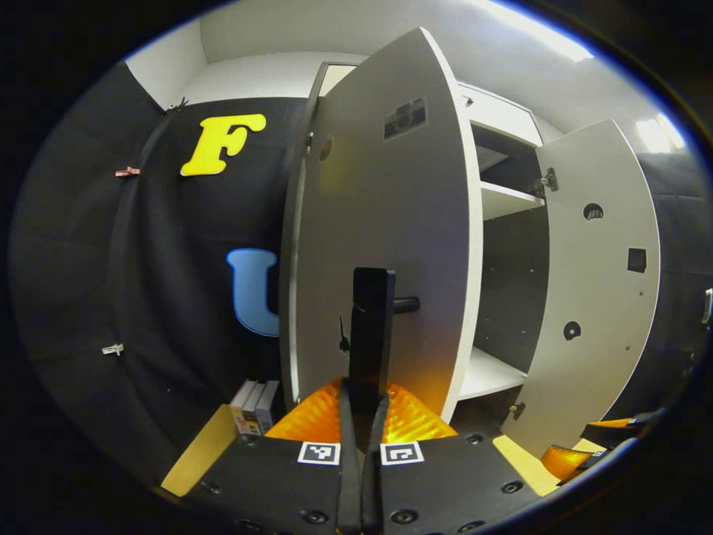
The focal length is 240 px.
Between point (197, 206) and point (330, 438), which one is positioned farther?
point (197, 206)

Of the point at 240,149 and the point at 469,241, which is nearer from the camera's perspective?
the point at 469,241

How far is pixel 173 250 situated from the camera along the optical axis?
39.9 cm

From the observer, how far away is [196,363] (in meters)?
0.413

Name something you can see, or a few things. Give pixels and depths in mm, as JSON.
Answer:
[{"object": "black cloth wall", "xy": [168, 297], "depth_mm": 401}]

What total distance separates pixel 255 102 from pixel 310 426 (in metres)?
0.684

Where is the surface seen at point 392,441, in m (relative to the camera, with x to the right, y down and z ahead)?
(0.014, 0.078, 0.069)

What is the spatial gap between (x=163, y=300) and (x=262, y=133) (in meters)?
0.482

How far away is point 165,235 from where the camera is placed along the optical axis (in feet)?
1.293

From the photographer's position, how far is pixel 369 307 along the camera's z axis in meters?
0.109

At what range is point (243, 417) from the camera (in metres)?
0.187

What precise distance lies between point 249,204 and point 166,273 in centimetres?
25.6

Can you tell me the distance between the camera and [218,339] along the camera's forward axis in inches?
16.62

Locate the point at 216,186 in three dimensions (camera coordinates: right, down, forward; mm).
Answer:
(-295, -193, 411)

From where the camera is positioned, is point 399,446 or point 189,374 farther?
point 189,374

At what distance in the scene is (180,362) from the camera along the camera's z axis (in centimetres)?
40.6

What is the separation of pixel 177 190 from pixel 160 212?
68mm

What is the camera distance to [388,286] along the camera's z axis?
0.345 ft
